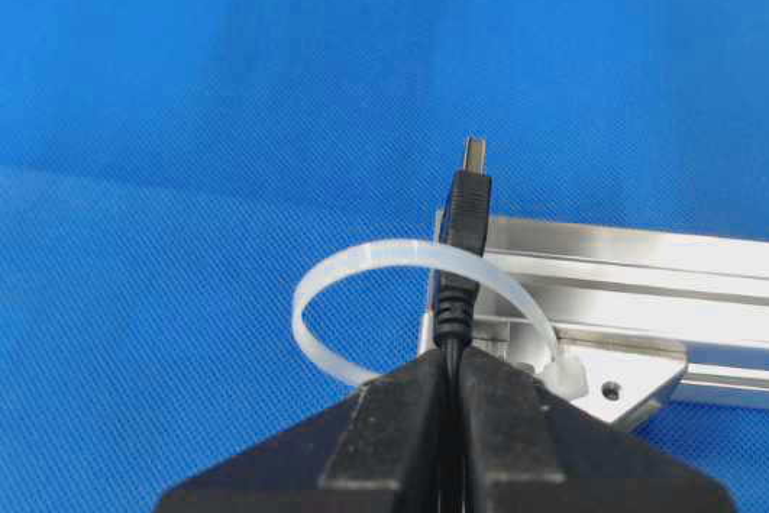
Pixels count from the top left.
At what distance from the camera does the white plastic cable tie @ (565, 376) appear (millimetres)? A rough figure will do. 183 millimeters.
